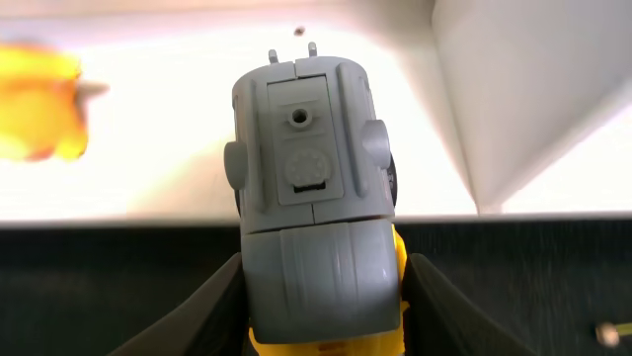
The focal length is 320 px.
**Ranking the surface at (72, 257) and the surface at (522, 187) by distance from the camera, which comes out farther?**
The surface at (72, 257).

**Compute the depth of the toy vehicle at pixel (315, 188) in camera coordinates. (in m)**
0.084 meters.

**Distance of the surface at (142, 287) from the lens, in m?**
Depth: 0.264 meters.

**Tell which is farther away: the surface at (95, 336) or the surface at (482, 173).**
Probably the surface at (95, 336).

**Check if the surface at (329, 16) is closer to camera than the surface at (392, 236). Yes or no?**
No.

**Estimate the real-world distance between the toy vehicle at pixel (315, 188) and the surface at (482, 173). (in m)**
Somewhere around 0.144 meters.

